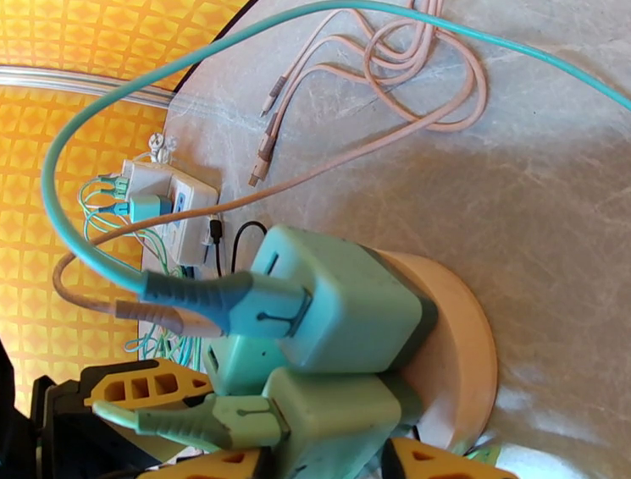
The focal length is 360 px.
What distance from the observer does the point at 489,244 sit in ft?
0.398

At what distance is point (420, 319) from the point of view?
9.9 cm

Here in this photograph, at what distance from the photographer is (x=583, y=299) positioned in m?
0.089

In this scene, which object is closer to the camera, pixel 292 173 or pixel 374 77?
pixel 374 77

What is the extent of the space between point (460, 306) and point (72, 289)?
2.342 ft

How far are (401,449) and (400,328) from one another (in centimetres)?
3.4

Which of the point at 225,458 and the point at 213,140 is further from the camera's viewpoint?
the point at 213,140

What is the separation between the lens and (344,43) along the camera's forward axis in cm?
20.8

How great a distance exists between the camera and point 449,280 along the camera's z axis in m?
0.121

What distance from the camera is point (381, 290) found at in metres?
0.092

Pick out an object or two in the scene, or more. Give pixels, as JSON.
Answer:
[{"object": "teal cable", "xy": [66, 134]}]

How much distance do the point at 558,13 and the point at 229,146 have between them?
0.995 ft

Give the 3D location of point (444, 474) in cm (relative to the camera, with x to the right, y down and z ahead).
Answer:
(2.9, 5.2, 6.2)

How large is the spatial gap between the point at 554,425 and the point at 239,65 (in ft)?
1.351

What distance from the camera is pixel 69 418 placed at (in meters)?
0.102

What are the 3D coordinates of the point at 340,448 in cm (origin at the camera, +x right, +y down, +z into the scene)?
(0.7, 5.6, 8.4)

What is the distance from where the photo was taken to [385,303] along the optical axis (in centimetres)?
8.9

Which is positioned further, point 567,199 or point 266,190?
point 266,190
